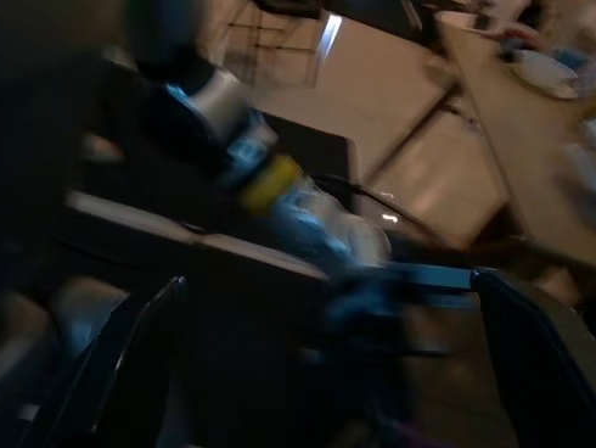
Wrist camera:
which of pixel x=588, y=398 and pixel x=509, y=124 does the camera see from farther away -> pixel x=509, y=124
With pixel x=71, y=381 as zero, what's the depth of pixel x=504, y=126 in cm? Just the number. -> 85.6
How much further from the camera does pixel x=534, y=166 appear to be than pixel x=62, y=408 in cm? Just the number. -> 83.1
